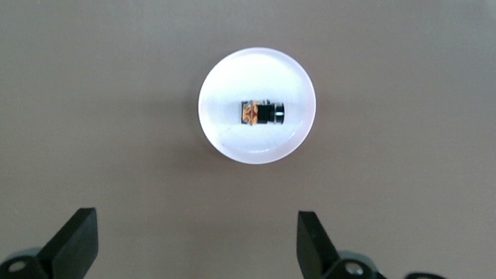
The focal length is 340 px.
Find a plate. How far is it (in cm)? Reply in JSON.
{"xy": [252, 73], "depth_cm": 54.6}
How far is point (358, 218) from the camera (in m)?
0.594
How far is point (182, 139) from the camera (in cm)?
56.3
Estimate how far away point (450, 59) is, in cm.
55.8
